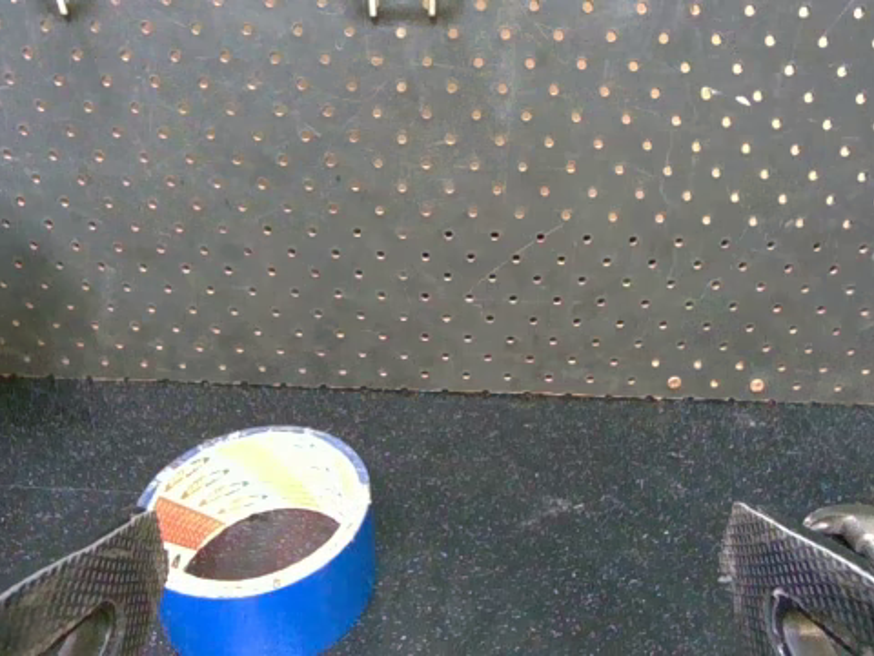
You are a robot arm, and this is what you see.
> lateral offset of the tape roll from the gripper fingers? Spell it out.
Three inches left.
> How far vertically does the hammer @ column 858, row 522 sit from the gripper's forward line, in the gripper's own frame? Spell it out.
Five inches down.
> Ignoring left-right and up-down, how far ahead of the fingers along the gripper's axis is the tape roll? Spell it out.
Six inches.
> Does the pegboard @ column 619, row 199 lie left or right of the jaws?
Right.
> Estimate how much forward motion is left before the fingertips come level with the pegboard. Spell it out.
Ten inches.
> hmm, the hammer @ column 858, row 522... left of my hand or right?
Right.
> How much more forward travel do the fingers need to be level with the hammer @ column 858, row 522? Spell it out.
Five inches.
